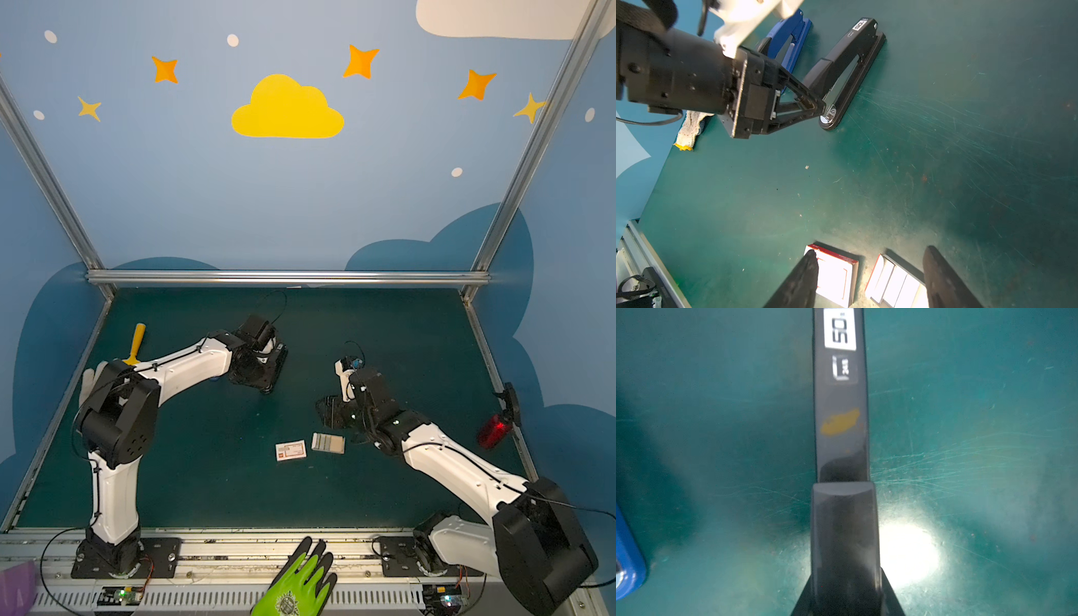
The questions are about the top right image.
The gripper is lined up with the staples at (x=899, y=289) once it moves 32 mm right and 101 mm down.
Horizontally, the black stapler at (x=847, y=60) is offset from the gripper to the left.
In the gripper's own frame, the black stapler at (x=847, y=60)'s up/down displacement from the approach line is 78 mm up.
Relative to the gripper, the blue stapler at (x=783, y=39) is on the left.
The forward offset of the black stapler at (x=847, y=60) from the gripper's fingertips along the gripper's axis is 198 mm.
